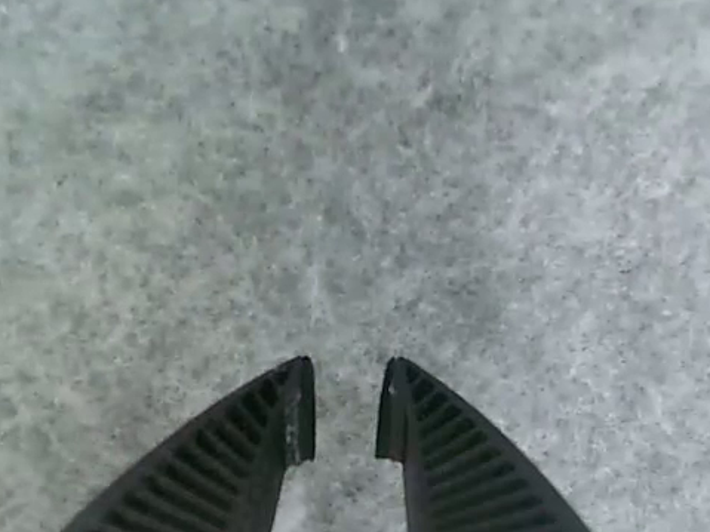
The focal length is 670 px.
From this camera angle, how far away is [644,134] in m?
0.131

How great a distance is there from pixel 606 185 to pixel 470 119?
0.097 ft

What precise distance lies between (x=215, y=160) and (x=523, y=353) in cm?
7.0

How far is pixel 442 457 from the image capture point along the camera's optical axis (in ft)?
0.328

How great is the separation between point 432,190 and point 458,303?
2.2cm

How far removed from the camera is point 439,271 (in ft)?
0.428

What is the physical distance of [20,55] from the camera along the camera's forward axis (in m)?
0.121

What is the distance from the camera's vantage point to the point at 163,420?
12.9cm

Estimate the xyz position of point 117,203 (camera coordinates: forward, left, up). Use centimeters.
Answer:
(12.4, 4.4, 1.2)

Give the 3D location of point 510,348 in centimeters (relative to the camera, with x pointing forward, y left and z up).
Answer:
(13.3, -3.1, -1.6)

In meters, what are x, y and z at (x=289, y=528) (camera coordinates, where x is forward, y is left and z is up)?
(0.132, 0.013, -0.051)

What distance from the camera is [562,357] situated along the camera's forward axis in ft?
0.440

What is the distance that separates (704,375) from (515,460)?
0.060 m

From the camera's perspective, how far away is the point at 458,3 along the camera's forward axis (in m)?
0.126

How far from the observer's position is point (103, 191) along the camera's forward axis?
124 mm

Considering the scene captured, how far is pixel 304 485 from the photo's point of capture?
132mm

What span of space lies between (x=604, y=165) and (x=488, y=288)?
32 millimetres

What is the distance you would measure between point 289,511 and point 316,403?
22 millimetres
